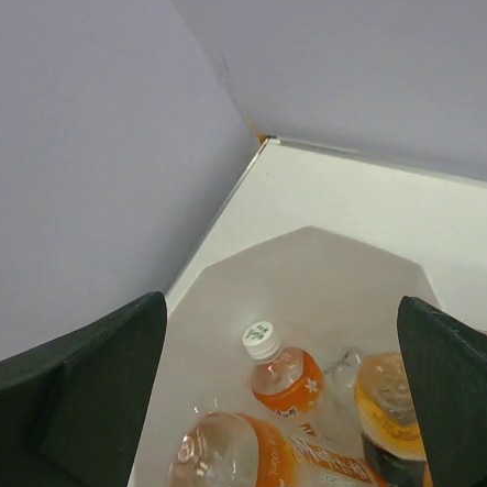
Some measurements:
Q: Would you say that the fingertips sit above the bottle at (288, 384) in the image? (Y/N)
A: Y
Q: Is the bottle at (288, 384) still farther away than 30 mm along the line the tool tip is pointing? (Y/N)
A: Y
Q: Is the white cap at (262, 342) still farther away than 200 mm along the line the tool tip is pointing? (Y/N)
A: N
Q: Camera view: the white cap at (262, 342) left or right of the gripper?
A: left
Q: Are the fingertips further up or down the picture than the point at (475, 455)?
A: up
